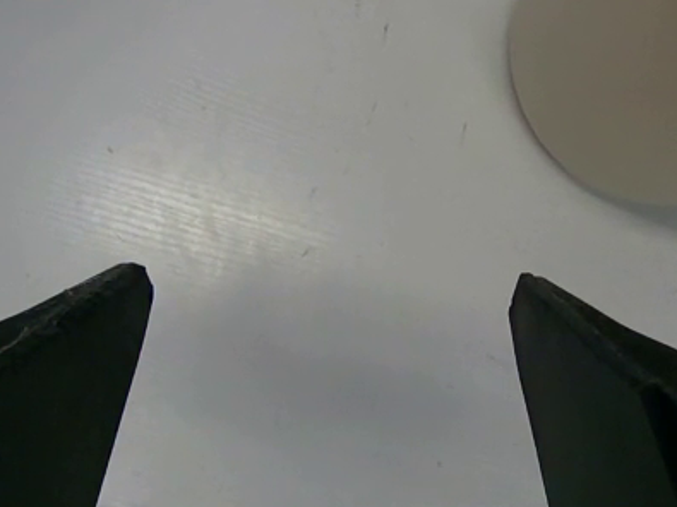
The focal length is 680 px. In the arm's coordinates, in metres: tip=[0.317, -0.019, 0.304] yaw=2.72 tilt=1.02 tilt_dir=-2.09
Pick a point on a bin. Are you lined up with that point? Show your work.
Bin: at (669, 79)
Where the gripper would land if lowered straight down: (274, 291)
Offset right in the picture ≈ 0.151 m
Offset up in the picture ≈ 0.088 m
Picture right, in the arm's axes = (cos(yaw), sin(yaw)) = (cos(2.72), sin(2.72)) = (-0.912, 0.409)
Picture up, in the arm's axes = (-sin(yaw), cos(yaw)) = (-0.409, -0.912)
Move = offset right × picture right + offset up × picture up = 0.151 × (-0.912, 0.409) + 0.088 × (-0.409, -0.912) = (-0.174, -0.018) m
Target = tip + move = (0.317, -0.019) + (-0.174, -0.018) = (0.143, -0.037) m
Length of the move = √((-0.174)² + (-0.018)²) = 0.175 m
Lined up (within 0.02 m)? 0.175 ≥ 0.02, so no
